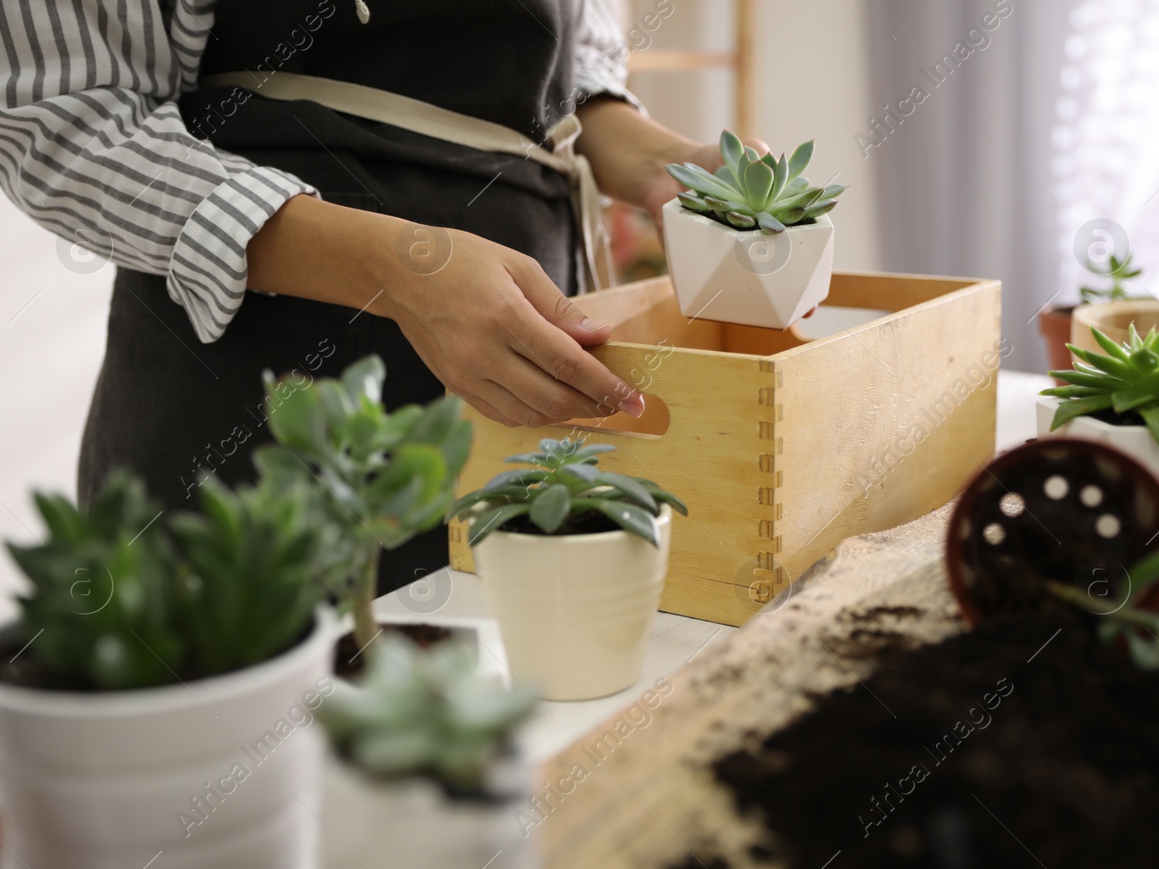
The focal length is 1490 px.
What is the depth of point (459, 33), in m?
0.956
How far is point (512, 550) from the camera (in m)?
0.644
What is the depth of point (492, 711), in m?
0.464
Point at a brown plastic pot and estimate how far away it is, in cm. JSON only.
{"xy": [1061, 526], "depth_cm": 60.9}
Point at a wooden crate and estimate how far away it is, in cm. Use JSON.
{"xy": [787, 427], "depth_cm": 75.0}
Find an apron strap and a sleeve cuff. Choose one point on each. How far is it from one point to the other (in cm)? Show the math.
Apron strap: at (455, 133), depth ≈ 97.1 cm
Sleeve cuff: at (225, 245), depth ≈ 82.5 cm
Difference in the image plane ≈ 14.6 cm
Depth difference = 97.1 - 82.5 = 14.6 cm
Straight-line distance = sqrt(difference in the image plane^2 + depth difference^2) = sqrt(14.6^2 + 14.6^2) = 20.6 cm
